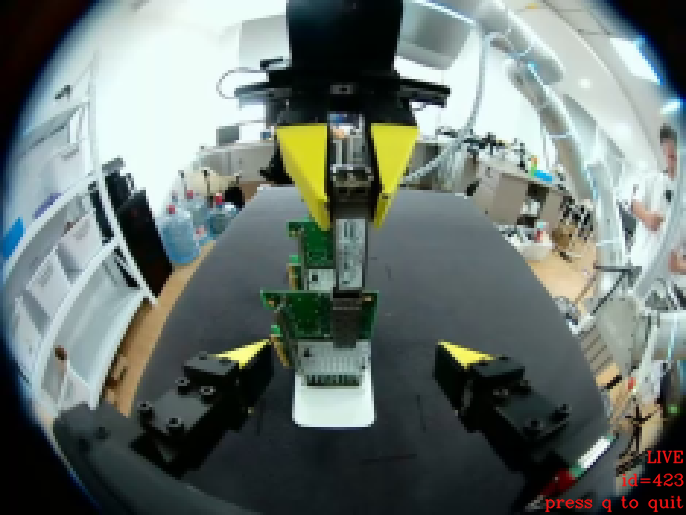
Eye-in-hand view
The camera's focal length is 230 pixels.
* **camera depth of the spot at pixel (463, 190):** 214 centimeters
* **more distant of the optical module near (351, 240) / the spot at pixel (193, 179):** The spot at pixel (193, 179)
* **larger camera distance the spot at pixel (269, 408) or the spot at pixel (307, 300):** The spot at pixel (269, 408)
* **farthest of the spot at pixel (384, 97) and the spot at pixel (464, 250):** The spot at pixel (464, 250)
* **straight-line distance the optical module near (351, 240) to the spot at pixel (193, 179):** 221 centimeters
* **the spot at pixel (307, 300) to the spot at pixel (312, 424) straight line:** 14 centimeters
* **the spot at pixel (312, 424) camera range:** 17 centimeters
